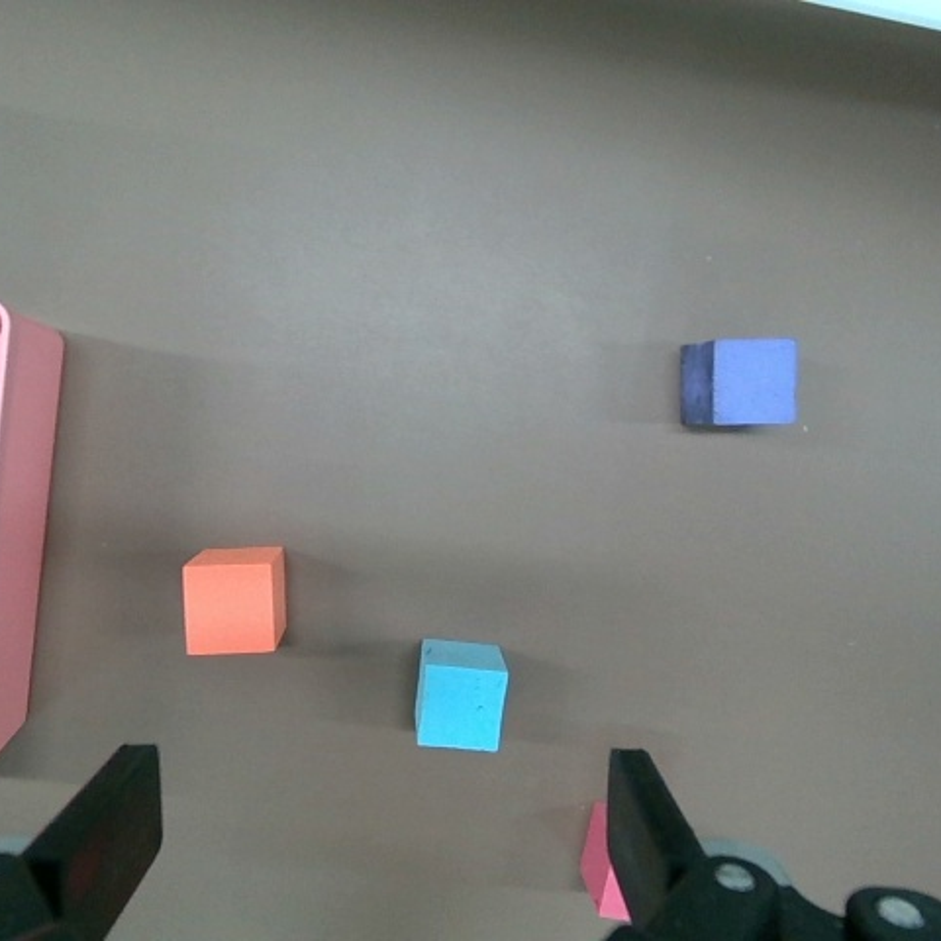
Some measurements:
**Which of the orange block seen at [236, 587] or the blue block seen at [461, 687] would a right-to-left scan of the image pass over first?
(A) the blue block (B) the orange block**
A

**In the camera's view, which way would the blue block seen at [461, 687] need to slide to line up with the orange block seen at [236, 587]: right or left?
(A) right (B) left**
B

